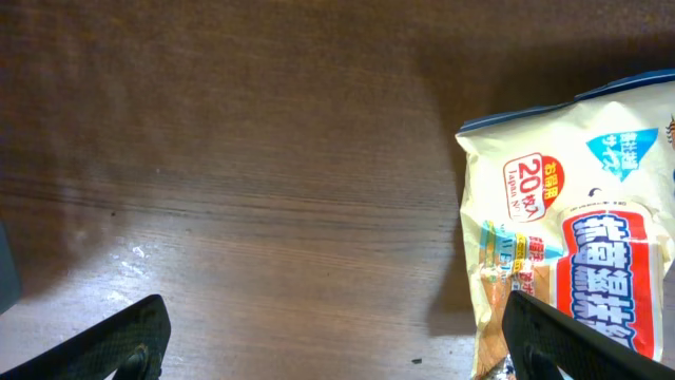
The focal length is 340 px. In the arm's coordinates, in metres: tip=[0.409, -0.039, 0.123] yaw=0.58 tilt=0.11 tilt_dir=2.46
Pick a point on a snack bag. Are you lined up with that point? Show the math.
Snack bag: pixel (567, 210)
Spot straight below the gripper: (344, 172)
Offset right in the picture: about 0.127 m
Offset up in the picture: about -0.011 m
Picture right, in the arm's axes = (cos(yaw), sin(yaw)) = (cos(0.58), sin(0.58)) = (0.836, 0.548)
Picture up, in the arm's axes = (-sin(yaw), cos(yaw)) = (-0.548, 0.836)
Move = offset right * picture right + offset up * picture up = 0.127 * (0.836, 0.548) + (-0.011) * (-0.548, 0.836) = (0.112, 0.060) m
Goal = tip + move = (0.409, -0.039) + (0.112, 0.060) = (0.521, 0.021) m
Length of the move = sqrt(0.112^2 + 0.060^2) = 0.127 m
Lined up (within 0.02 m)? 0.127 >= 0.02, so no
